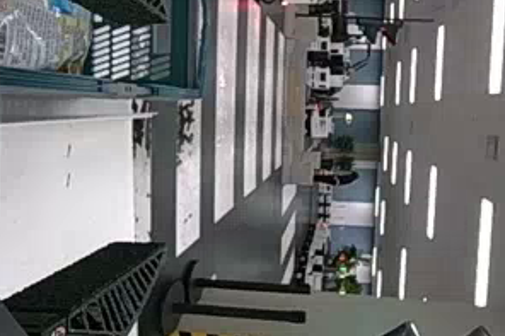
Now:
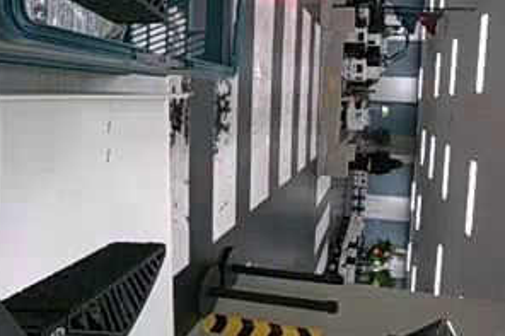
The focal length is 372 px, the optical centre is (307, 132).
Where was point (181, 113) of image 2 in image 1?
[143, 125]
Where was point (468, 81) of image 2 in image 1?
[427, 89]
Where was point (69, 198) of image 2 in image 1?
[26, 226]
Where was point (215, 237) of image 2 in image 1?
[179, 251]
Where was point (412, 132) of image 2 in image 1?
[375, 138]
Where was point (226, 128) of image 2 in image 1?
[189, 139]
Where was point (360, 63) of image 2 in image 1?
[324, 72]
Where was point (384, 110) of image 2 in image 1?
[348, 117]
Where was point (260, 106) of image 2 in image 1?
[224, 115]
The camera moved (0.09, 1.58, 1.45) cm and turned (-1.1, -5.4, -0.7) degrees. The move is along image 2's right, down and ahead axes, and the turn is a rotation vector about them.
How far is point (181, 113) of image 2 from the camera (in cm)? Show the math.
Match in image 1: (143, 125)
Lens distortion: small
Corrected for the turn = (143, 125) rotated by (1.1, 5.4, 0.7) degrees = (183, 117)
Shift in y = 117 - 113 = 4 px, too small to triangulate
Estimated depth ≈ 204.7 cm
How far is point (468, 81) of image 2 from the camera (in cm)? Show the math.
Match in image 1: (427, 89)
Lens distortion: small
Corrected for the turn = (427, 89) rotated by (1.1, 5.4, 0.7) degrees = (468, 82)
Shift in y = 82 - 81 = 1 px, too small to triangulate
Estimated depth ≈ 685.1 cm
